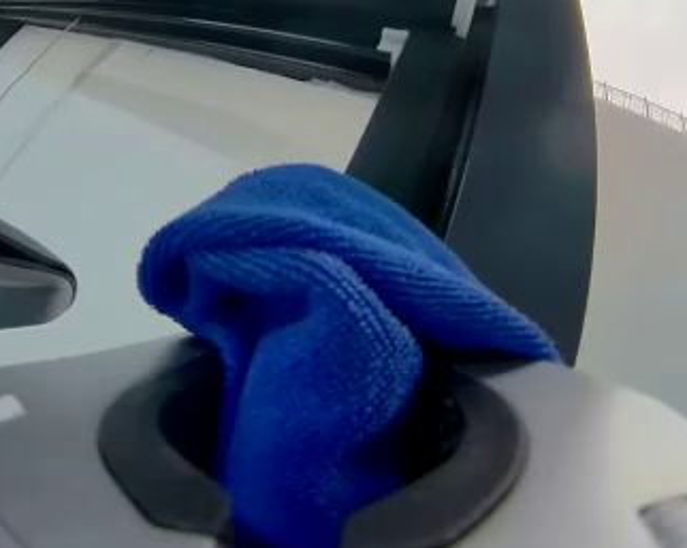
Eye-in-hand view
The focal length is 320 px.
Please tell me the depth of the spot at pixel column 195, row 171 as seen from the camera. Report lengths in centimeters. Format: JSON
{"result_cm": 24}

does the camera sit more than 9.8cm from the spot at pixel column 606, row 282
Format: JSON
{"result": true}

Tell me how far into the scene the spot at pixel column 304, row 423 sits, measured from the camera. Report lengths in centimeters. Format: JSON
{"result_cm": 8}

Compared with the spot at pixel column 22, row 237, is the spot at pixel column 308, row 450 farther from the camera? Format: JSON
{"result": false}

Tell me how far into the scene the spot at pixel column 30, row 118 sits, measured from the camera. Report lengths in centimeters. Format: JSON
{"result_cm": 27}

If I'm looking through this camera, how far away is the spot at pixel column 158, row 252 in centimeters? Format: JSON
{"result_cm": 8}

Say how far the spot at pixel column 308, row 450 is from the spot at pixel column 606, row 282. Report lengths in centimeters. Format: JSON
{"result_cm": 23}

